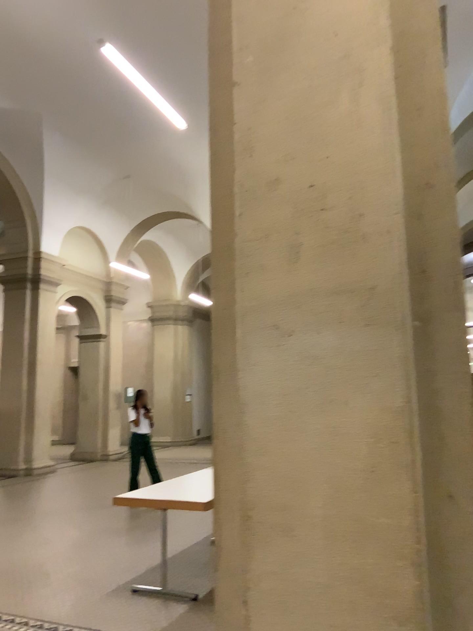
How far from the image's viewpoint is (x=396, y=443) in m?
1.56

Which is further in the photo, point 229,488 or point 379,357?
point 229,488

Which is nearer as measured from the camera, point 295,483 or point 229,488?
point 295,483

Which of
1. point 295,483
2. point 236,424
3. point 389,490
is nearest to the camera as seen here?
point 389,490

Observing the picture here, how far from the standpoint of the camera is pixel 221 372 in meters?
1.96

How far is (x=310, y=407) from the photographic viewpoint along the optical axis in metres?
1.67

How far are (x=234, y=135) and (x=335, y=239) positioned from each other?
22.0 inches

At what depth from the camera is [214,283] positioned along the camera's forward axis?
81.5 inches

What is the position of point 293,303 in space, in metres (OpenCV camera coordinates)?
(0.18, -0.03, 1.73)

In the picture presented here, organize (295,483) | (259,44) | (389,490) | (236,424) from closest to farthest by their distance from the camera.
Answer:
1. (389,490)
2. (295,483)
3. (236,424)
4. (259,44)

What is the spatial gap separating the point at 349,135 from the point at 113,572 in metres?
4.08

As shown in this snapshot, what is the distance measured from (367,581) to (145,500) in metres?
2.75

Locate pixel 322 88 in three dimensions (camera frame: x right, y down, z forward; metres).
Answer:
(0.29, -0.77, 1.80)

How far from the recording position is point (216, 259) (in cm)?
206

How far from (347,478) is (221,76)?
5.30 ft

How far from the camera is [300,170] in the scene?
1791 millimetres

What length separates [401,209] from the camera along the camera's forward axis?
5.63ft

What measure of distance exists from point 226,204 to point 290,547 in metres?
1.21

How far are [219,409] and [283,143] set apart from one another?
0.99 meters

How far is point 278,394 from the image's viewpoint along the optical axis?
1.71 meters

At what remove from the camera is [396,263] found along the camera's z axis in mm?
1636

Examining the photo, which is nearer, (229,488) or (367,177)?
(367,177)

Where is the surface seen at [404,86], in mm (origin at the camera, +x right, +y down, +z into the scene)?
(595, -812, 1880)
